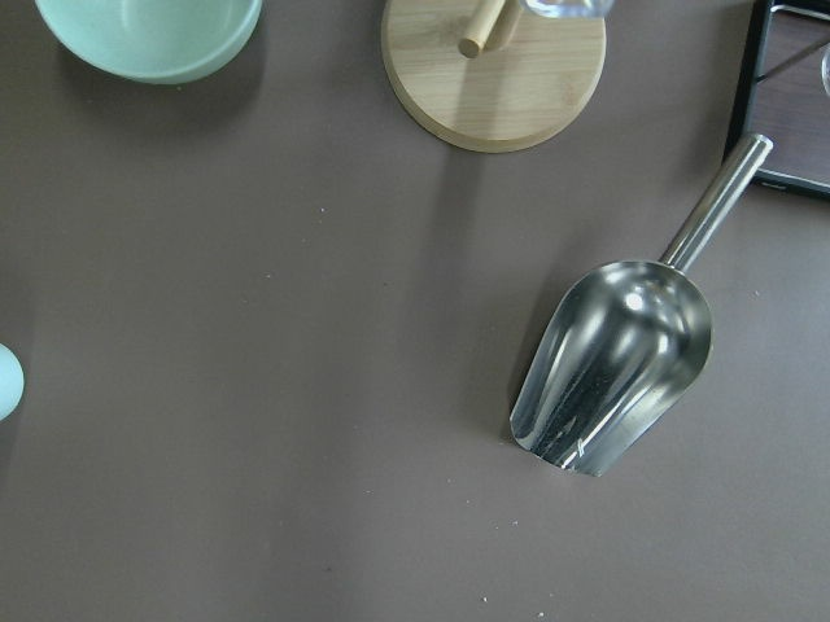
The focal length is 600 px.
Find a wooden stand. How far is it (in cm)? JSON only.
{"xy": [499, 78], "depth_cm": 39.4}
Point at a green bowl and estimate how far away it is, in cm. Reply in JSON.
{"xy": [149, 33], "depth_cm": 39.1}
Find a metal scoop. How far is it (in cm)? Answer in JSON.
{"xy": [616, 363], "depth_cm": 38.3}
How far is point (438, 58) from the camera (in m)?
0.393
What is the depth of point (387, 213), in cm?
40.3
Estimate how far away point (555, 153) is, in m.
0.408
